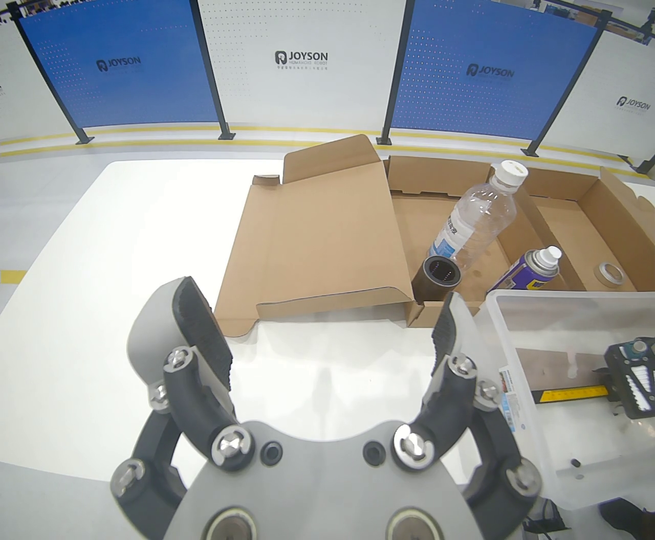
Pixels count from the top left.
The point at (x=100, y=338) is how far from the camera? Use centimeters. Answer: It's roughly 32.5 centimeters from the lens.
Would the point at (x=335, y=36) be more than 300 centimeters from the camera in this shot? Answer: no
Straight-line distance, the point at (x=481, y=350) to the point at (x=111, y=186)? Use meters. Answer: Just about 0.710 meters.
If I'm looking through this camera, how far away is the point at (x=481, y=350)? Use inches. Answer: Its depth is about 3.5 inches.
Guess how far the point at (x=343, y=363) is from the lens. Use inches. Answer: I'd say 12.4 inches.
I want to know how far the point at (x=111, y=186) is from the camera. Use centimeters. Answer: Estimated at 51.2 centimeters.
